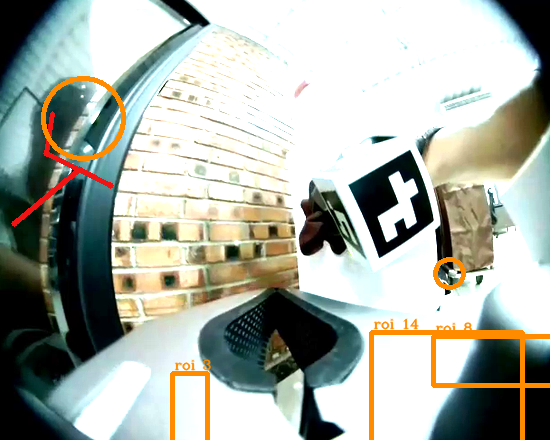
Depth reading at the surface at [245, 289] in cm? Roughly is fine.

38 cm

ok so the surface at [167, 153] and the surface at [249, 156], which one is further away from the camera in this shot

the surface at [249, 156]

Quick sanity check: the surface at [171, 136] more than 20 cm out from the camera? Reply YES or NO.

YES

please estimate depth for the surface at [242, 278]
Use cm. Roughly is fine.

38 cm

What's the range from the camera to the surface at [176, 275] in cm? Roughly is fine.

28 cm

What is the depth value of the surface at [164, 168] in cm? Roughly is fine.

29 cm

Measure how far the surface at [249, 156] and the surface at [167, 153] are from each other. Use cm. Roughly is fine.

27 cm

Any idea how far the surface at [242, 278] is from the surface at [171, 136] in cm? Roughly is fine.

47 cm

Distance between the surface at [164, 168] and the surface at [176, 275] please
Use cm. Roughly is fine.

28 cm

